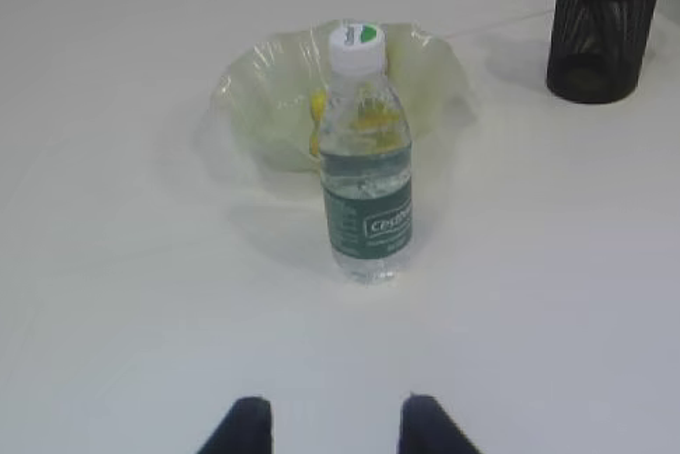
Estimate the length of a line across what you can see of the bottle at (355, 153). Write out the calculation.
Actual span ~ 5.0 cm
Edge pixels: (321, 154), (410, 152)
Span in the image = sqrt((410 - 321)**2 + (154 - 152)**2) = 89 px
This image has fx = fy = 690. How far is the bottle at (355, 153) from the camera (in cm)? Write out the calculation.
Depth = focal length * actual span / span in the image = 690 * 5.0 / 89 = 38.8 cm
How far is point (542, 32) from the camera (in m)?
0.65
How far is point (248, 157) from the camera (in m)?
0.57
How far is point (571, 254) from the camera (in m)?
0.45
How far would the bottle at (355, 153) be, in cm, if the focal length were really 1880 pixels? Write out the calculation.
Depth = focal length * actual span / span in the image = 1880 * 5.0 / 89 = 105.6 cm
